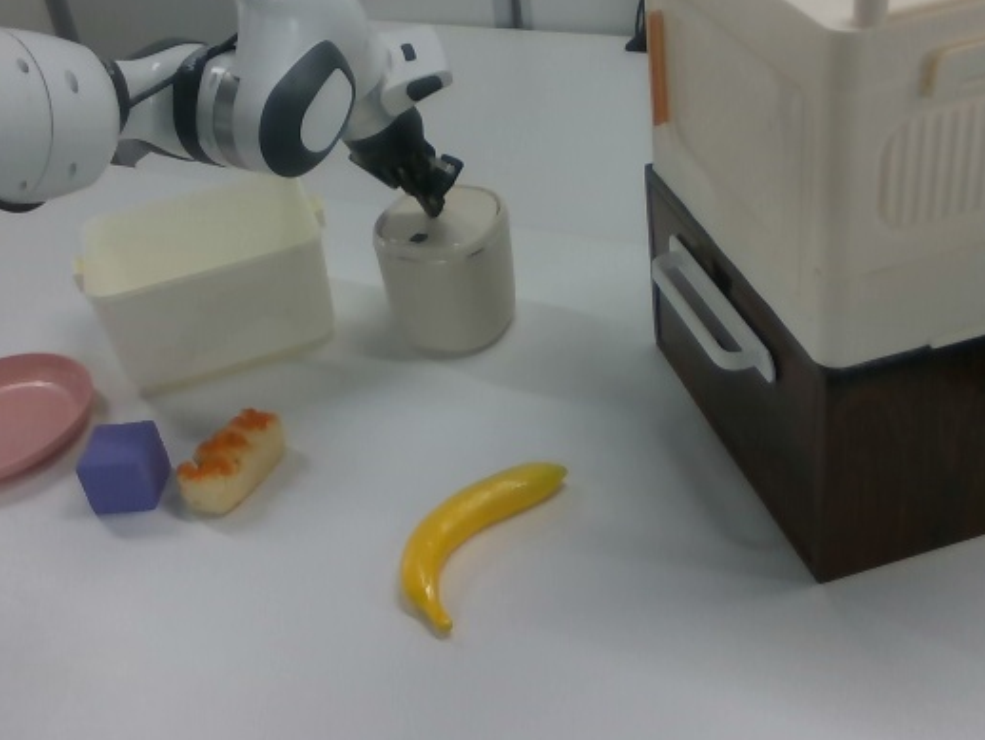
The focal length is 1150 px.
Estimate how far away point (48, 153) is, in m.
0.690
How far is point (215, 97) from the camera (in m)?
0.900
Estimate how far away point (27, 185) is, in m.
0.695
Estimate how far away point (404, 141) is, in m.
1.055
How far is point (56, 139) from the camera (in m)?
0.689
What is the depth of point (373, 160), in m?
1.064
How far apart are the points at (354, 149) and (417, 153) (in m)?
0.059
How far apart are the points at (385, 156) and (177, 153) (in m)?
0.194
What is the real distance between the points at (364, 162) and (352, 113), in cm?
8.7
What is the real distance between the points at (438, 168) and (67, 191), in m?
0.430
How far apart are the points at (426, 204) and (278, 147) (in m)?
0.296
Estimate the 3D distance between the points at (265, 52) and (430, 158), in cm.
24.3
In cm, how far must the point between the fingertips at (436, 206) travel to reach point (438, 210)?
1.6
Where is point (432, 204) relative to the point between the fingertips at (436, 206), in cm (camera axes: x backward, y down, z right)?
2.1, -0.1, -0.3
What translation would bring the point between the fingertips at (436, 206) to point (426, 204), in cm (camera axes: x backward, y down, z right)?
2.6, 0.0, -0.9
